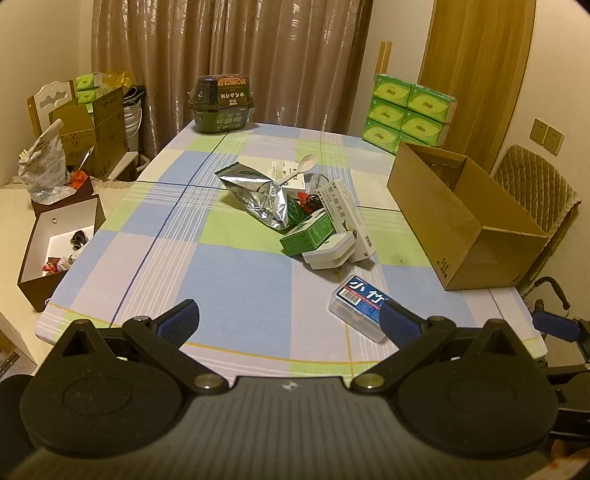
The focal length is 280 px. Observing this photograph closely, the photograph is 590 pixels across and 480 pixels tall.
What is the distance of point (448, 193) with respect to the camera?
0.391m

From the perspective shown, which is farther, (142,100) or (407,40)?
(142,100)

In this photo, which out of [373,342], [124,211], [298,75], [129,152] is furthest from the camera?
[298,75]

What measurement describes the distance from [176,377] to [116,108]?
151.0 centimetres

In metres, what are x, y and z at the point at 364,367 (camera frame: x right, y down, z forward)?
(0.085, 0.151, 0.282)

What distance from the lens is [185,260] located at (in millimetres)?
378

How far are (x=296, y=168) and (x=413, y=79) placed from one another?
63.4cm

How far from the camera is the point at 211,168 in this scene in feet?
1.962

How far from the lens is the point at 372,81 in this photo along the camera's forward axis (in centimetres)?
120.6

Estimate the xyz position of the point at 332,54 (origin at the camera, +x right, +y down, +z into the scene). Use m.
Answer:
(0.254, -1.078, 1.374)

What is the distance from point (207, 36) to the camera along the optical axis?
1.244 m

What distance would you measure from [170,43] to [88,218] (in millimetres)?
1252

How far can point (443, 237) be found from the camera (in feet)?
1.327

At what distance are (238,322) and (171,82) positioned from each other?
5.522ft

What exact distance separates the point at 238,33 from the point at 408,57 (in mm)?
1020

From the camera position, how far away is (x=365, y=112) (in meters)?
1.332

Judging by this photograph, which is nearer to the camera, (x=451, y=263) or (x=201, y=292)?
(x=201, y=292)

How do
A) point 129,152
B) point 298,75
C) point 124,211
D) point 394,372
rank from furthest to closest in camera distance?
point 298,75, point 129,152, point 124,211, point 394,372

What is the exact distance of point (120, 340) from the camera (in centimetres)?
7.9

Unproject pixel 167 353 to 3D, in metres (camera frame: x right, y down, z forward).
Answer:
(-0.036, 0.035, 0.071)

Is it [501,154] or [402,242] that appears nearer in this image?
[402,242]

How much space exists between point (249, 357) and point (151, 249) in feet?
0.737

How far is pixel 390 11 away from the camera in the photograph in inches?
36.27
